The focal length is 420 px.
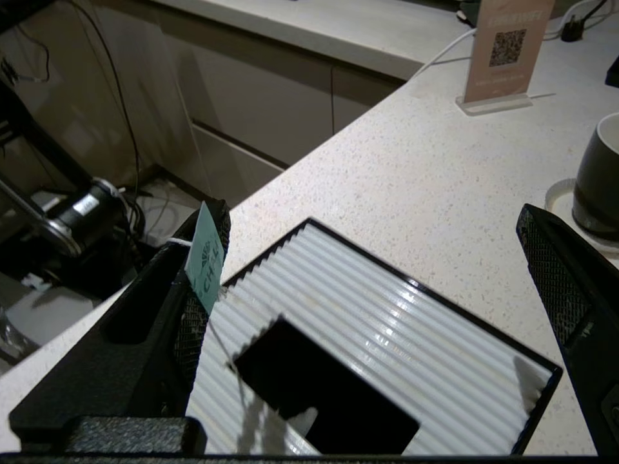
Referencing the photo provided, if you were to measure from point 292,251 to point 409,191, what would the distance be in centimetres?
28.2

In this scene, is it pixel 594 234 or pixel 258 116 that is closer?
pixel 594 234

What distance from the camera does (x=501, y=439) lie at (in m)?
0.13

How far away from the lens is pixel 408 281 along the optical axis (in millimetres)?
183

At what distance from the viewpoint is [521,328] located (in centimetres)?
32.7

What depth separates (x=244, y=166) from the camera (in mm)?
1298

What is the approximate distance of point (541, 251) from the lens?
0.11 metres

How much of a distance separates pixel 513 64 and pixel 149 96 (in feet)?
4.09

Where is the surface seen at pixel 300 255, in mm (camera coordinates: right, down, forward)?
(-4, 11, 199)

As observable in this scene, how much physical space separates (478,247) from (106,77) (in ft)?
4.92

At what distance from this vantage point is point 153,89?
1414mm

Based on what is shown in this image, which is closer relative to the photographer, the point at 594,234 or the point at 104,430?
the point at 104,430

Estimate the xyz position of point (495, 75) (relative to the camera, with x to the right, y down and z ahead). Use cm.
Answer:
(24.5, -20.5, 53.7)

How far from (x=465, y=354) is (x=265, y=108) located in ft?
3.23

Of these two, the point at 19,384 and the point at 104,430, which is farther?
the point at 19,384

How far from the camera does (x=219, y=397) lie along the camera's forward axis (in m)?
0.15

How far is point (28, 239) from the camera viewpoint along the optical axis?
4.280ft
